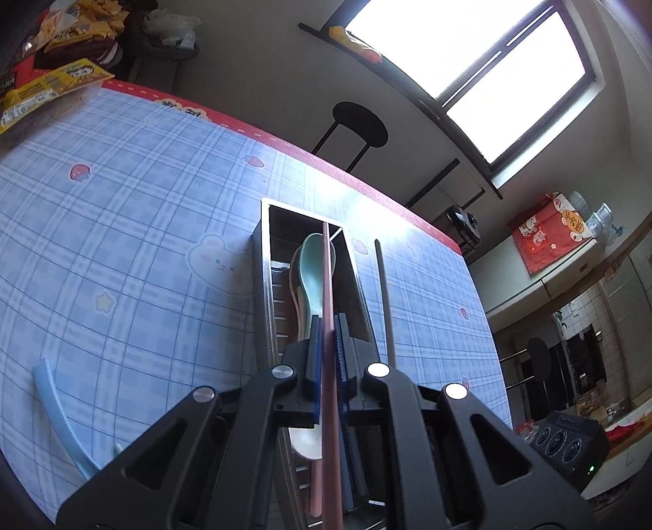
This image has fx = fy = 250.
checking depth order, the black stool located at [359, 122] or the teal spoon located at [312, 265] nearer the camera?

The teal spoon is closer to the camera.

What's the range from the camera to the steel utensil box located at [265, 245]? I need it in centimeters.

Around 19.0 cm.

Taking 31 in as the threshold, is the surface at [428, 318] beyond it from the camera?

no

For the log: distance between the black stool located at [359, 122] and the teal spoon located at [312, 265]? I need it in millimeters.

Around 842 mm, point to point.

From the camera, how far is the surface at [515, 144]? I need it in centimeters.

Its depth is about 119.7 cm.

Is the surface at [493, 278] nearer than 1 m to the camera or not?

no

